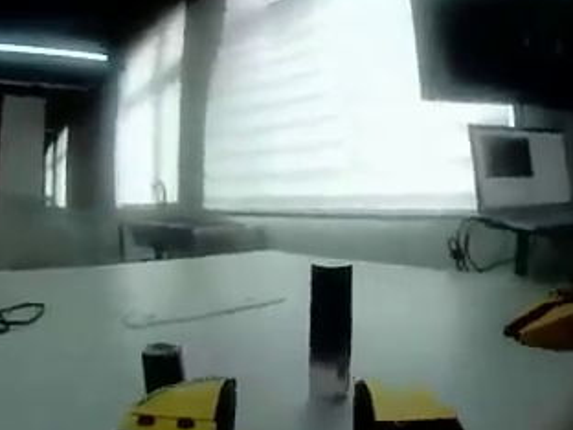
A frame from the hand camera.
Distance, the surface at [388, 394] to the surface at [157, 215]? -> 119.7 in.
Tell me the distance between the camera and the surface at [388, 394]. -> 3.9 in.
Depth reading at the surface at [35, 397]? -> 11.4 in.
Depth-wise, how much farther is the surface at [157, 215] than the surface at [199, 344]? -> 97.9 in.
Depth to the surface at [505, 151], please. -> 36.1 in.
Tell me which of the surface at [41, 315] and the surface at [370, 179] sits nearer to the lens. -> The surface at [41, 315].
